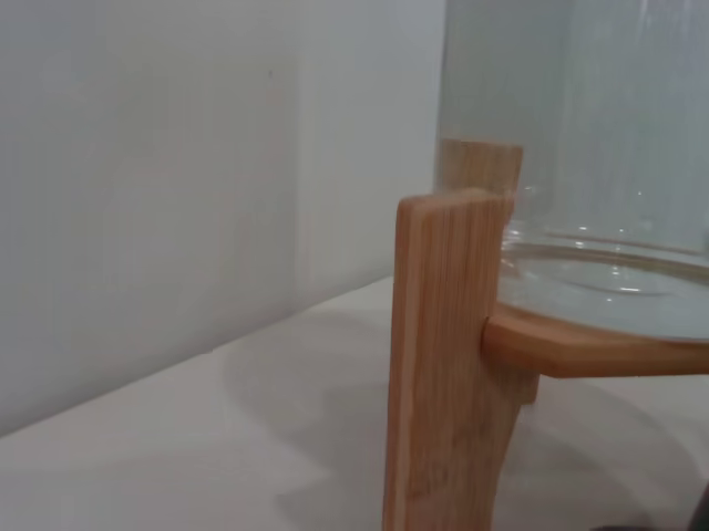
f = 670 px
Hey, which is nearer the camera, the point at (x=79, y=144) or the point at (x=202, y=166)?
The point at (x=79, y=144).

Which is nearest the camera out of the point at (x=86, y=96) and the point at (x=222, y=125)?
The point at (x=86, y=96).

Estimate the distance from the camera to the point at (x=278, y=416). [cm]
36.9 cm.

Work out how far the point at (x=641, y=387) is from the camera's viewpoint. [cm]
41.8 cm.

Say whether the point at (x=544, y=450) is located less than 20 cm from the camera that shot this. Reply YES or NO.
NO.

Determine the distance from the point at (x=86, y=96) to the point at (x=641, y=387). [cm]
35.6 cm.

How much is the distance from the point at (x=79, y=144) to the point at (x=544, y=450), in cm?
28.2 cm.

